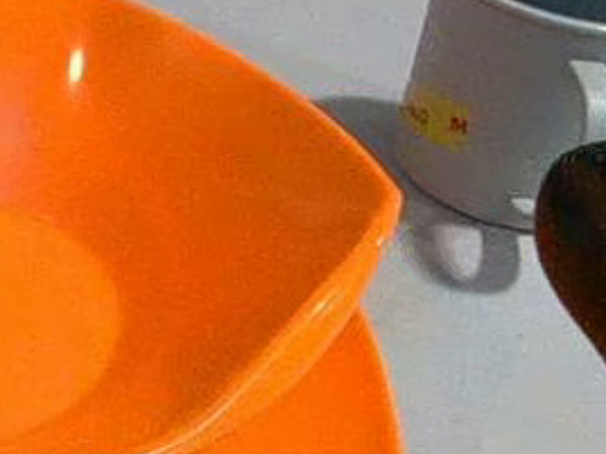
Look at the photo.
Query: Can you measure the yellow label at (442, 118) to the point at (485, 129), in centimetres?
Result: 1.7 centimetres.
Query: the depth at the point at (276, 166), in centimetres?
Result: 22.9 centimetres.
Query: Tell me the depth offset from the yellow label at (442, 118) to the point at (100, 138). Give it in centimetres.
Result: -5.3 centimetres.
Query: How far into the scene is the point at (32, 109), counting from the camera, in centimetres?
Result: 26.1 centimetres.
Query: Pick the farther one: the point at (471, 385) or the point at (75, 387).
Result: The point at (471, 385).
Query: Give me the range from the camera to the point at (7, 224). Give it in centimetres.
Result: 25.0 centimetres.
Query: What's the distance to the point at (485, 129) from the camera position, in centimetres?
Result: 29.9 centimetres.
